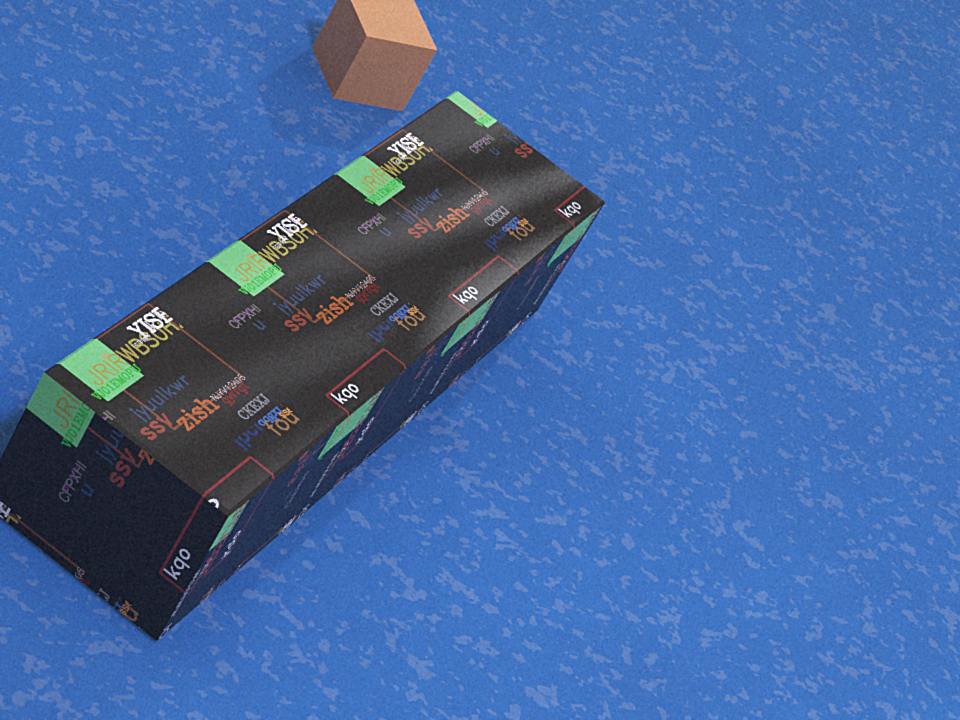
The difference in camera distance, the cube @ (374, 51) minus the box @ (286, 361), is 0.161 meters.
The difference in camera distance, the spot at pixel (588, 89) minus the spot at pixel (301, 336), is 0.230 meters.
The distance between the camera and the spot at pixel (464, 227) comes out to 0.720 meters.
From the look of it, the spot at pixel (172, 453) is 0.606 meters from the camera.
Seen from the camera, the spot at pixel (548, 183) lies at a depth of 0.753 meters.
